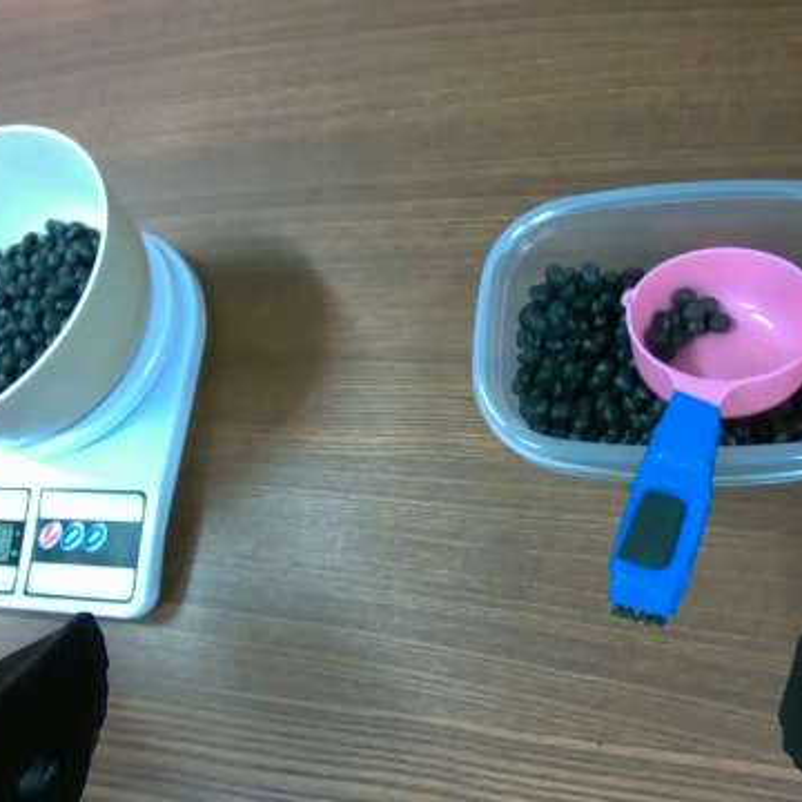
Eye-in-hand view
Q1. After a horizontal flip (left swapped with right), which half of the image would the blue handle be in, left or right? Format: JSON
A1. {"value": "left"}

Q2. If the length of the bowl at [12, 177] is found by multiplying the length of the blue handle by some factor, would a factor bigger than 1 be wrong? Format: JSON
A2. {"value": "no"}

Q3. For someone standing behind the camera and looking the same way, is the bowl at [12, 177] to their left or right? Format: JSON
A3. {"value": "left"}

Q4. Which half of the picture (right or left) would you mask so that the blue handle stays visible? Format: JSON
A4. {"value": "left"}

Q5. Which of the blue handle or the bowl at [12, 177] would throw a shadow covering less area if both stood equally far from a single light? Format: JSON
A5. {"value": "the blue handle"}

